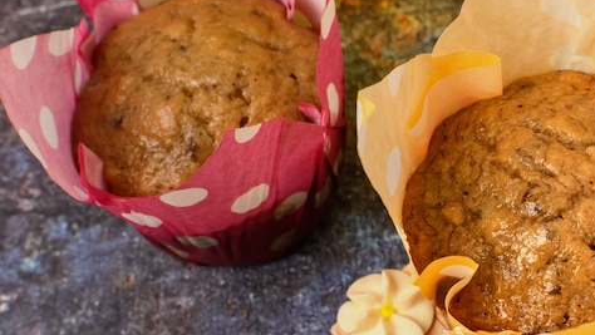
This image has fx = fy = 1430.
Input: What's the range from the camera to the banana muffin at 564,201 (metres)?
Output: 0.293 metres
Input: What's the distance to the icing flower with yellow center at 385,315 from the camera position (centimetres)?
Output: 32.9 centimetres
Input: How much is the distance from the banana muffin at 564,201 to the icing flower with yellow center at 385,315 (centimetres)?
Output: 5.8 centimetres
